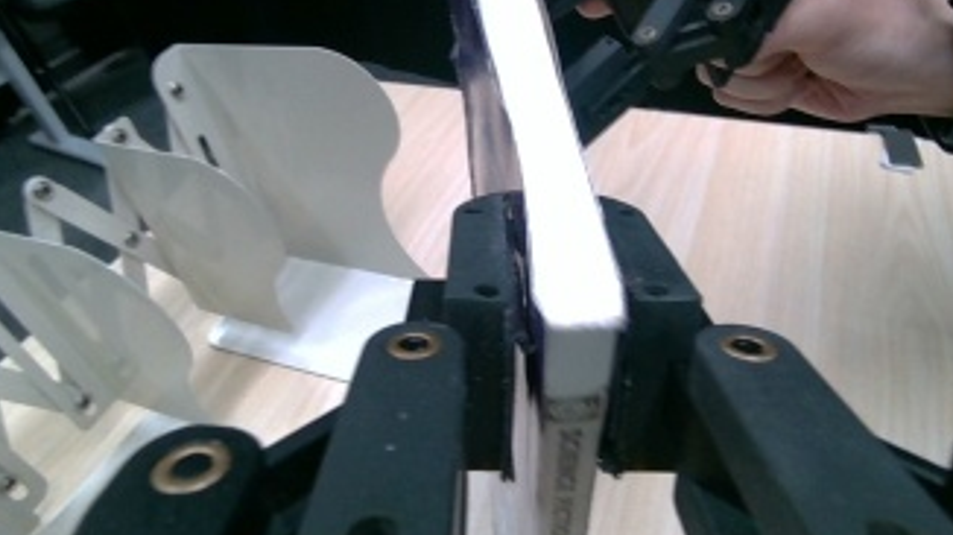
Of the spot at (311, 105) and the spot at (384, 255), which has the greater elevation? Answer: The spot at (311, 105).
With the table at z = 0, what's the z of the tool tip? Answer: ~9 inches.
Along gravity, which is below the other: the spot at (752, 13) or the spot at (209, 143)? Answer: The spot at (209, 143).
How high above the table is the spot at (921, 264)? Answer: ~0 inches.
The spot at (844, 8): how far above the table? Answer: ~8 inches.
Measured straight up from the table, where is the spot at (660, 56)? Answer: ~8 inches.
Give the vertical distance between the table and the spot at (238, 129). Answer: ~5 inches.
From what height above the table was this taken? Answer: ~12 inches.
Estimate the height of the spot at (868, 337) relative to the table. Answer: ~0 inches.
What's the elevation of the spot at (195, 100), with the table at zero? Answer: ~5 inches.
